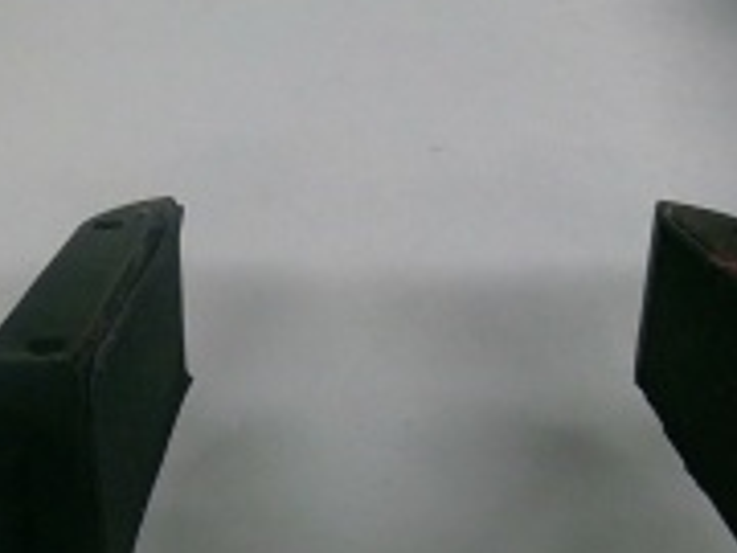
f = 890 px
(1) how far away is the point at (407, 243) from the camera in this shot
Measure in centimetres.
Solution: 13.6
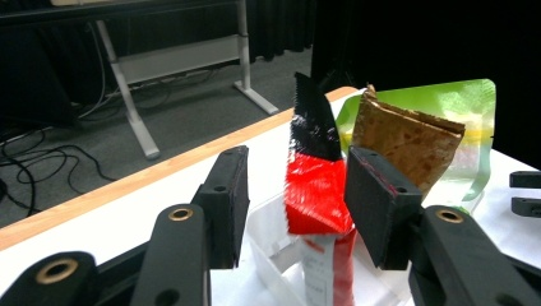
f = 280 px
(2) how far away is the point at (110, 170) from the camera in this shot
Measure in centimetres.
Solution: 136.8
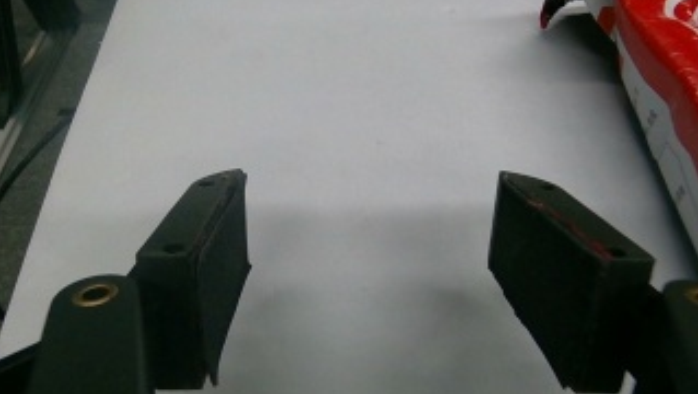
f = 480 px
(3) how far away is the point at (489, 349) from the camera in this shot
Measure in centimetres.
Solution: 11.2
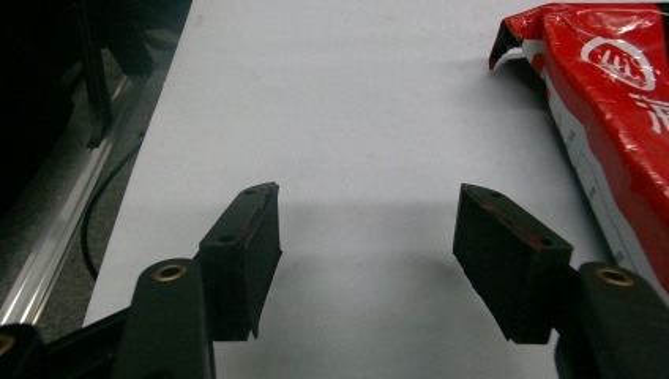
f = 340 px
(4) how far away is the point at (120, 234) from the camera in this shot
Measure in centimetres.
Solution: 12.8
